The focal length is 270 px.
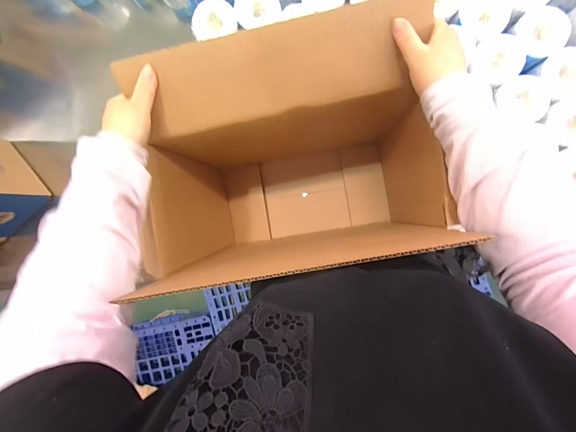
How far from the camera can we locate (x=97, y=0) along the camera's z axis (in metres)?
0.767

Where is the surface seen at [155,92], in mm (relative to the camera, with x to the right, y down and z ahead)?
(-170, -160, 359)

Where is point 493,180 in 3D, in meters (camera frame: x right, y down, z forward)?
(0.209, -0.037, 0.267)

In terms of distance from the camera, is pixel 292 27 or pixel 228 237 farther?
pixel 228 237

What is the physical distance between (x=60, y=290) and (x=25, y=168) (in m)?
0.717

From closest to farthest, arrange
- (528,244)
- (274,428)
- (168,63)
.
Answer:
(274,428) → (528,244) → (168,63)

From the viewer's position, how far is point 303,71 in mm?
345

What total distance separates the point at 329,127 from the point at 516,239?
475mm

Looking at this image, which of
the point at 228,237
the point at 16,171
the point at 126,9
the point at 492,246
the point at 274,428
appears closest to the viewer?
the point at 274,428

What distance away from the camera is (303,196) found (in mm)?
709

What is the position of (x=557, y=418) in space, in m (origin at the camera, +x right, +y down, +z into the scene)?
(0.132, 0.098, 0.130)

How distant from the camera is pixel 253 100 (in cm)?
37.9

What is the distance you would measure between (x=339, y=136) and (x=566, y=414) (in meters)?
0.596

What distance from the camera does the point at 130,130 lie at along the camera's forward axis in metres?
0.344

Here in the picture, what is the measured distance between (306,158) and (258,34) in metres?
0.388

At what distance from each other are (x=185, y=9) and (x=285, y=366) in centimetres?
86.0

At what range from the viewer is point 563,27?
0.510m

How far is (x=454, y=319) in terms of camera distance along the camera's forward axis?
0.608 ft

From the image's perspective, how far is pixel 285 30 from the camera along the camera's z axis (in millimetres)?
310

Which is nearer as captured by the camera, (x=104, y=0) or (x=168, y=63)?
(x=168, y=63)

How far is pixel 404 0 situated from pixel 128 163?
14.36 inches

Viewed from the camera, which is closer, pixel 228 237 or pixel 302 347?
pixel 302 347

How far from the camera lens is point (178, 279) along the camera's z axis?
0.408m
